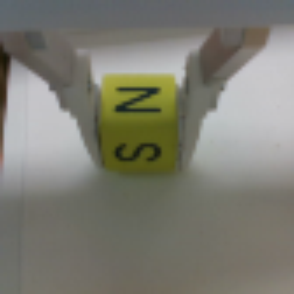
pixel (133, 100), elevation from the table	0.026 m
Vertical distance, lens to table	0.161 m
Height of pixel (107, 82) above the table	0.027 m
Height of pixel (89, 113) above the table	0.034 m
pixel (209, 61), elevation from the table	0.062 m
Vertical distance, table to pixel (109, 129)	0.019 m
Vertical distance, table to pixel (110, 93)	0.026 m
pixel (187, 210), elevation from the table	0.000 m
